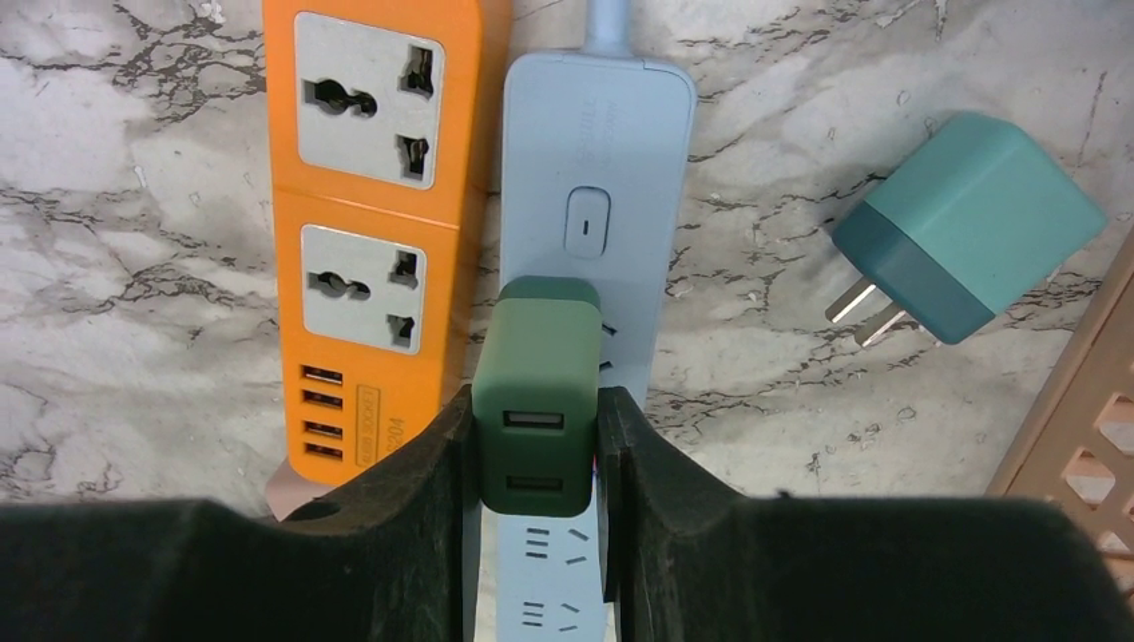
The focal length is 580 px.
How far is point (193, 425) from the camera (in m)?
0.230
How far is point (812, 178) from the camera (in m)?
0.162
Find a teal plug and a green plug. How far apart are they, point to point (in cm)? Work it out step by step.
Teal plug: at (978, 217), depth ≈ 13.7 cm
Green plug: at (536, 368), depth ≈ 12.0 cm
Offset across the image ≈ 11.0 cm
Depth offset = 13.7 − 12.0 = 1.7 cm
Total distance = √(offset across the image² + depth offset²) = √(11.0² + 1.7²) = 11.1 cm
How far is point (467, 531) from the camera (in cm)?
10.6
